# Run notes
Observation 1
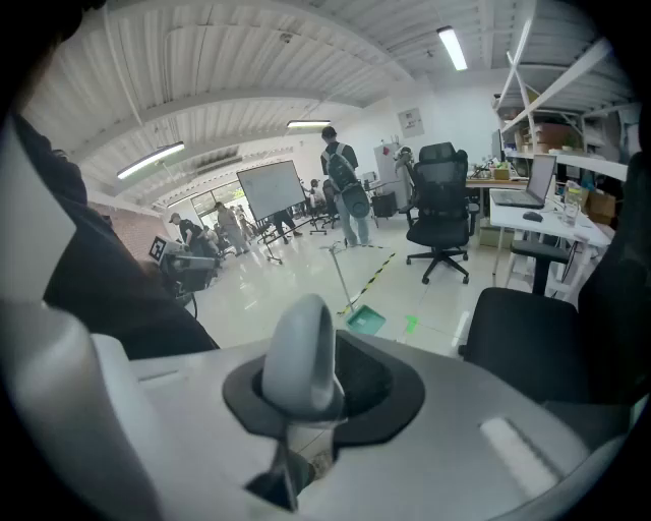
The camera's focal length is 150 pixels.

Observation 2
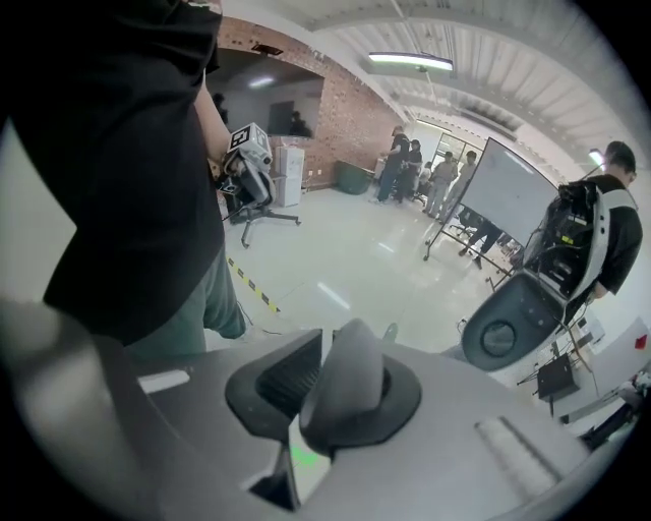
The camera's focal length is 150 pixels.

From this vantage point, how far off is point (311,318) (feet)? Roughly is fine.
3 ft.
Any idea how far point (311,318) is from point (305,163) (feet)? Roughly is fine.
9 ft.
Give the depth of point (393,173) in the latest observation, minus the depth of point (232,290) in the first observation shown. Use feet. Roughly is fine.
2 ft.
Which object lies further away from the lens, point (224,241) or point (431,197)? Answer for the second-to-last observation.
Point (224,241).
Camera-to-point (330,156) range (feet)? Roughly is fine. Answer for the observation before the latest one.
6 ft.
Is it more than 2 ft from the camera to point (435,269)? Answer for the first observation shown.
Yep.
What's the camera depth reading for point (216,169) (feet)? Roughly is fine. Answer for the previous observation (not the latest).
12 ft.
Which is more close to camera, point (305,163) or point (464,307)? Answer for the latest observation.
Point (464,307).
